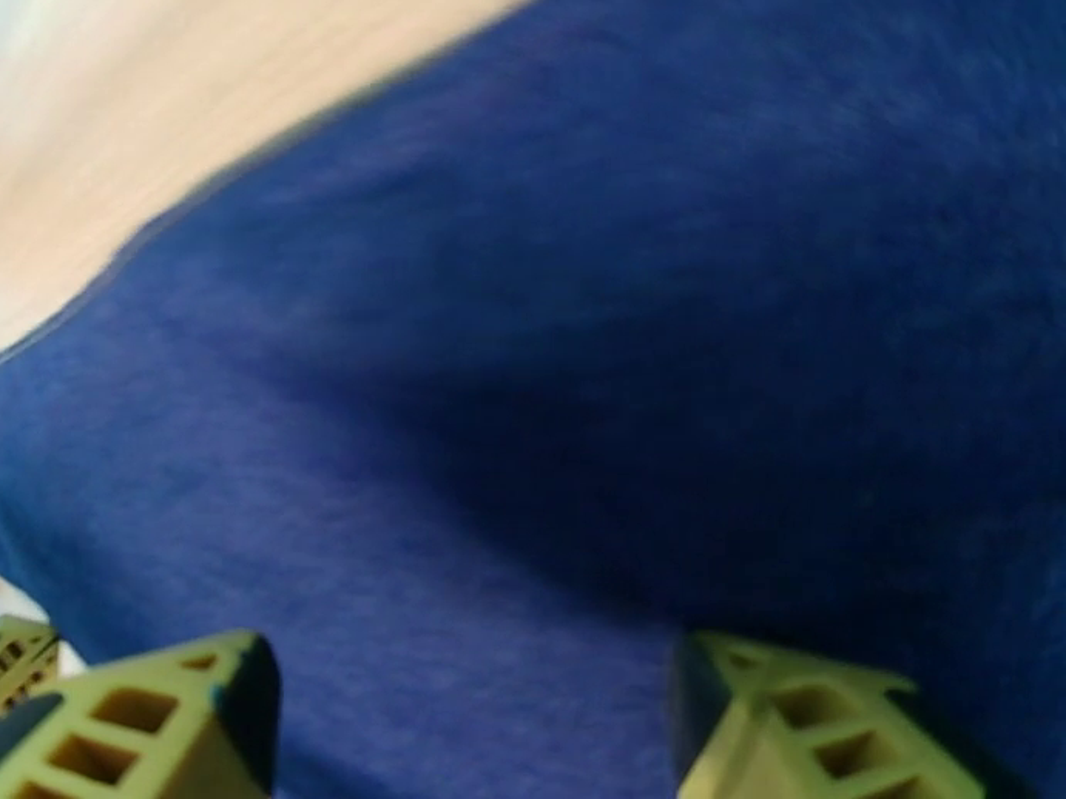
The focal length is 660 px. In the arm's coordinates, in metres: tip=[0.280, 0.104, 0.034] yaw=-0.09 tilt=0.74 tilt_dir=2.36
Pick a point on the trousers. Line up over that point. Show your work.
Trousers: pixel (610, 324)
Going straight down, the gripper lands at: (558, 617)
Offset right in the image ~ 0.010 m
Offset up in the image ~ 0.051 m
Image right, in the arm's axes = (cos(yaw), sin(yaw)) = (cos(-0.09), sin(-0.09)) = (0.996, -0.090)
Image up, in the arm's axes = (-sin(yaw), cos(yaw)) = (0.090, 0.996)
Move = offset right * image right + offset up * image up = 0.010 * (0.996, -0.090) + 0.051 * (0.090, 0.996) = (0.015, 0.050) m
New position = tip + move = (0.280, 0.104) + (0.015, 0.050) = (0.295, 0.154) m
Distance to move = sqrt(0.015**2 + 0.050**2) = 0.052 m
Lined up already (within 0.02 m)? 0.052 >= 0.02, so no
